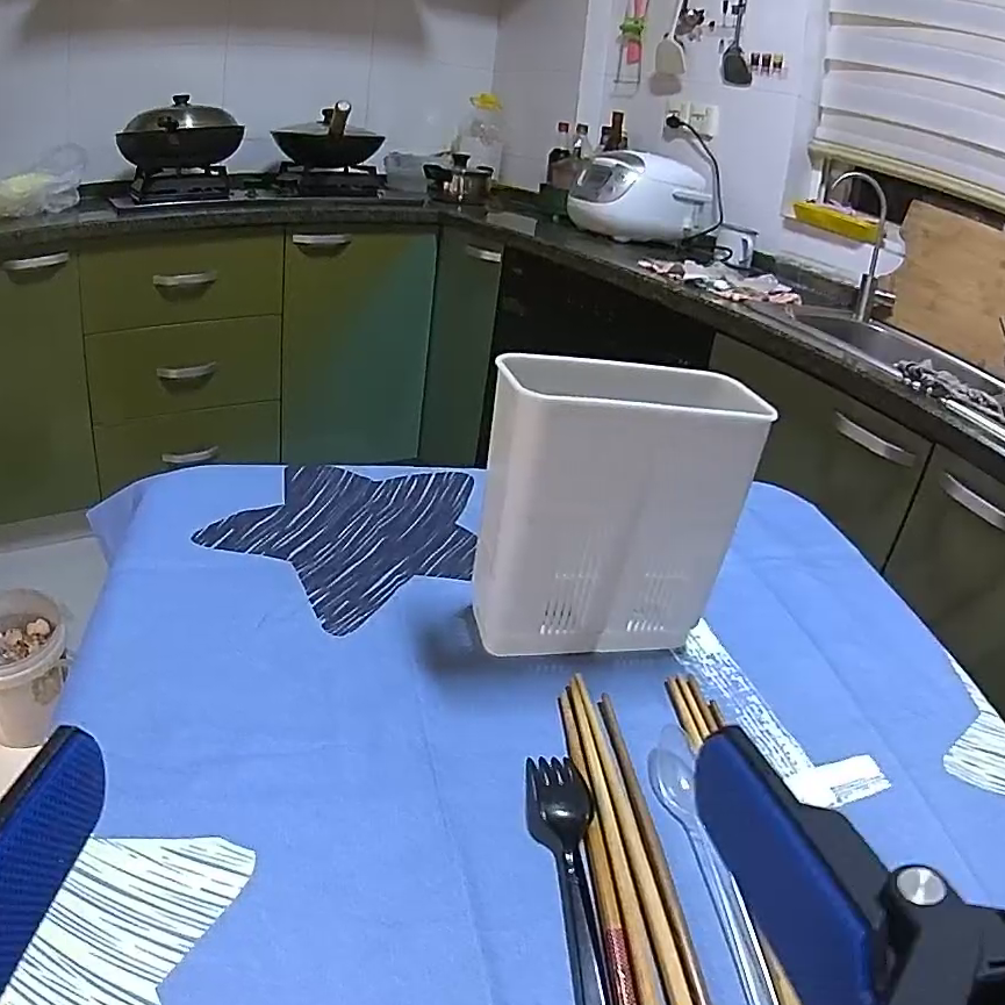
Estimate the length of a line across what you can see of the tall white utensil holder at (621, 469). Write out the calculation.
Physical size ≈ 16.3 cm
Edges: (609, 651), (639, 365)
Size in the image = √((639 − 609)² + (651 − 365)²) = 288 px
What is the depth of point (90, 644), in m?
0.38
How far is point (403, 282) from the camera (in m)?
1.71
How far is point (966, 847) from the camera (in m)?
0.27
